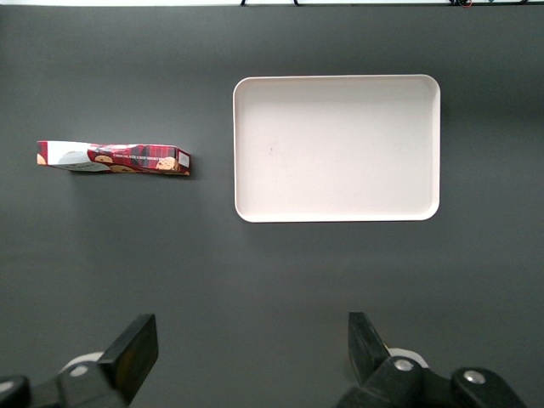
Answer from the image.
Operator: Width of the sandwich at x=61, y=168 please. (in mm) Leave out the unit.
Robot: No sandwich visible.
Operator: Where in the image do you see the red cookie box, and how far from the camera (in mm)?
Robot: x=114, y=160, 555 millimetres
Operator: how long is the tray at x=337, y=213 actually, not in the image
(in mm) Leave out the unit.
Robot: 383
